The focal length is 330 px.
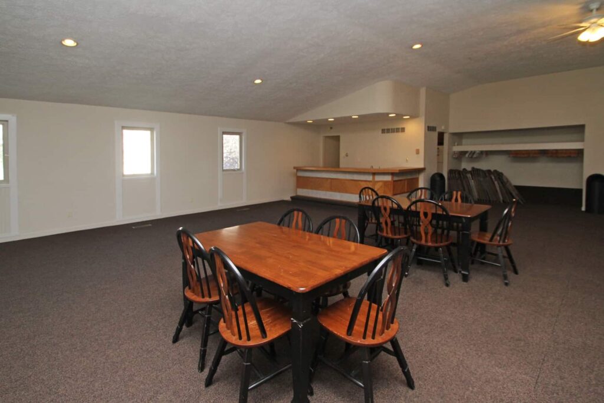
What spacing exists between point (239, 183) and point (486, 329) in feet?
23.1

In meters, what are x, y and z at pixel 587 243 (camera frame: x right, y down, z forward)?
(4.26, 0.63, 4.98)

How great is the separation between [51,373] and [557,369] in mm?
3210

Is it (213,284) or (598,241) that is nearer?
(213,284)

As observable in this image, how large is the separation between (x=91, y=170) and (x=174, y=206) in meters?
1.82

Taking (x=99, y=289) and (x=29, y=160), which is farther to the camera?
(x=29, y=160)

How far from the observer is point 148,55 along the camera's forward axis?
4715 mm

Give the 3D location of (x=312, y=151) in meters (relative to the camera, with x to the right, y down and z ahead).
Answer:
(0.33, -1.61, 10.86)

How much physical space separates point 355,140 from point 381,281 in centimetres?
842

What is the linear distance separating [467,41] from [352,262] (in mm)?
5458

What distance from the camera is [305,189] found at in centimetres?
983

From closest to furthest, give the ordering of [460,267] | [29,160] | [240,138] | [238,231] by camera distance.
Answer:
1. [238,231]
2. [460,267]
3. [29,160]
4. [240,138]

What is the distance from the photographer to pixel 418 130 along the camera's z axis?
8.69 metres

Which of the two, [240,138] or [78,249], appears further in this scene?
[240,138]

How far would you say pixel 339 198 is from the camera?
8906 mm

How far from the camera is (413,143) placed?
883 cm

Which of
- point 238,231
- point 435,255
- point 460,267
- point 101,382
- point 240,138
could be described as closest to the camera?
point 101,382

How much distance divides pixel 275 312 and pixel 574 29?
6.58 meters

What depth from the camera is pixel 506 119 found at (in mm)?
8844

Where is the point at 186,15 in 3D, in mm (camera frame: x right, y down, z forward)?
(-1363, -2185, 3936)

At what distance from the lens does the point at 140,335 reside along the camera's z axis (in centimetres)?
255

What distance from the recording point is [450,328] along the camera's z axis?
8.62ft

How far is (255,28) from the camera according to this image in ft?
14.7
